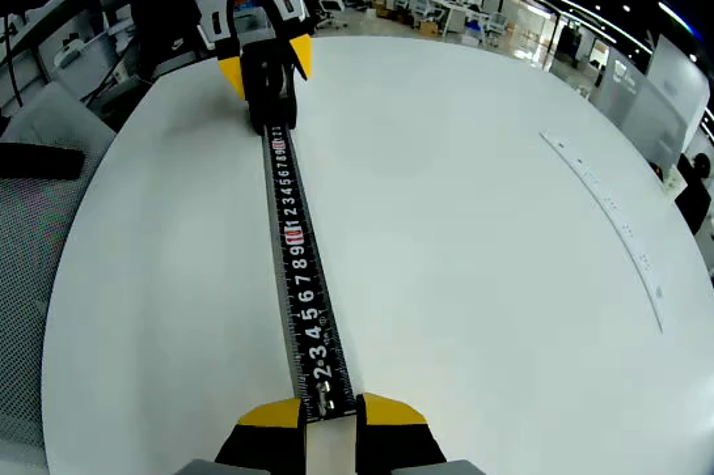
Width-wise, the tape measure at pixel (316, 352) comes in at 25 mm.
